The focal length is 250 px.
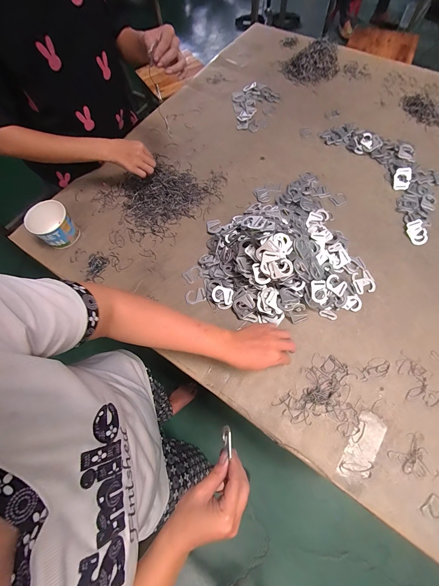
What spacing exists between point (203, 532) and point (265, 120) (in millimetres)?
955

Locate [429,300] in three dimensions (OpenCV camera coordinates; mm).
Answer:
(438, 15, 522)

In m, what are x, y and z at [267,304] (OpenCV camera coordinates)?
(0.097, 0.022, 0.503)

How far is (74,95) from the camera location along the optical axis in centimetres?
57.2

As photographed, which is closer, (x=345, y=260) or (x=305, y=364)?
(x=305, y=364)

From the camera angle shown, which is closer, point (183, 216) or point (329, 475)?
point (329, 475)

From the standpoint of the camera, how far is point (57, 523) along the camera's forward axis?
0.21 metres

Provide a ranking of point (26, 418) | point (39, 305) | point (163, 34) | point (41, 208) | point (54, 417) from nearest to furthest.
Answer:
point (26, 418) < point (54, 417) < point (39, 305) < point (163, 34) < point (41, 208)

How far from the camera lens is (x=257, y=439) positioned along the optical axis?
43.11 inches

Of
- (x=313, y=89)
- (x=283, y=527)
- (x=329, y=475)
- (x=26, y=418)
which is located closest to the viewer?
(x=26, y=418)

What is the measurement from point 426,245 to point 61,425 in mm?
746

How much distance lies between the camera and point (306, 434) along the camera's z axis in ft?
1.45

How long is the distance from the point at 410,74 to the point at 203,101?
68.0 cm

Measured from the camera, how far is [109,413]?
27.9 cm

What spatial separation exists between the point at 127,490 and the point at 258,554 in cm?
107.2

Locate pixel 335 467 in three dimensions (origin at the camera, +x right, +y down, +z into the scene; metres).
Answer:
(0.194, 0.293, 0.420)

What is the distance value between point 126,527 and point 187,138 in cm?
86.9

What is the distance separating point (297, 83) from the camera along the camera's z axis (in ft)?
2.74

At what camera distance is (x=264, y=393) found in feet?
1.55

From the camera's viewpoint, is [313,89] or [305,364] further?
[313,89]

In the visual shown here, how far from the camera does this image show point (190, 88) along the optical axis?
0.86 metres

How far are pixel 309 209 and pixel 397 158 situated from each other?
1.023 ft

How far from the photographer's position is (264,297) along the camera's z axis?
50.9cm
